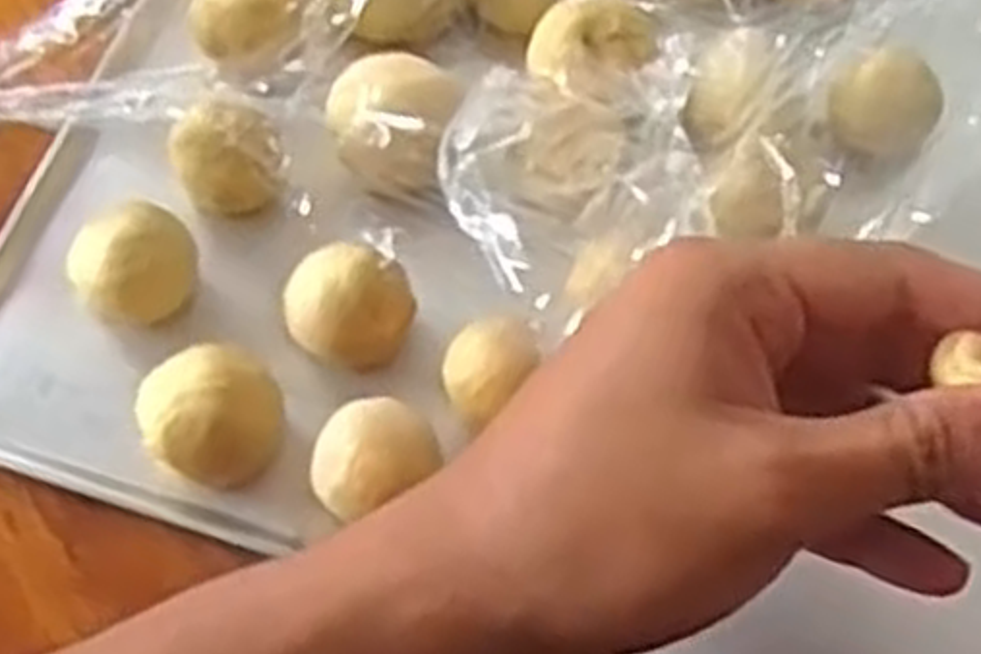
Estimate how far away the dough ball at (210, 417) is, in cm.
40.0
